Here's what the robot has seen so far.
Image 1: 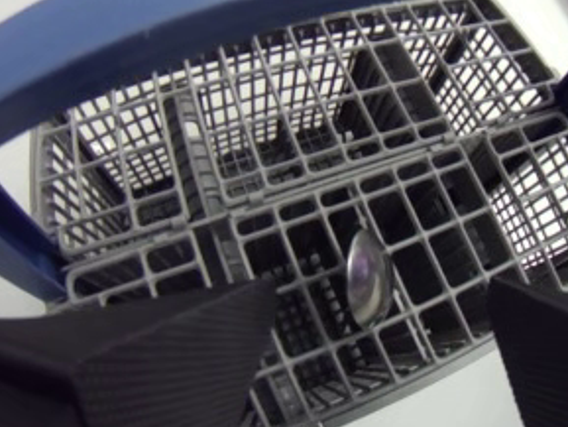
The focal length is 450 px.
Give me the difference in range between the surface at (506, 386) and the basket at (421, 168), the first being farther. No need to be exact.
~0.08 metres.
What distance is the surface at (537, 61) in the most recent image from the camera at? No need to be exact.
~0.17 metres.
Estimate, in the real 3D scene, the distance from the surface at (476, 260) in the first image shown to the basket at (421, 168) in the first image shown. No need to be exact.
~0.04 metres.
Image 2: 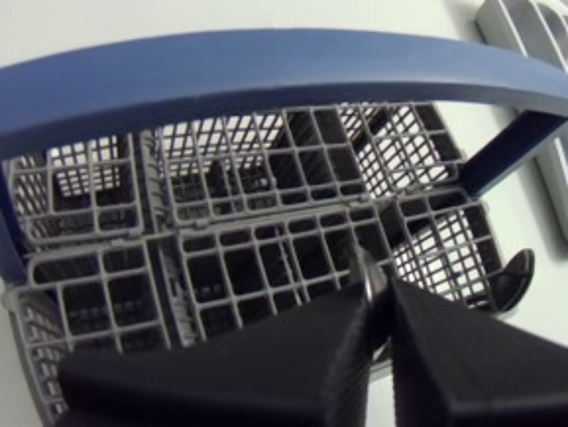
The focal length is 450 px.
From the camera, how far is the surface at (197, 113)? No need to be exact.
~0.08 metres.
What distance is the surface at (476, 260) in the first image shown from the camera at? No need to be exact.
~0.14 metres.
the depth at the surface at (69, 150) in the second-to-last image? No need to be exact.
~0.16 metres.
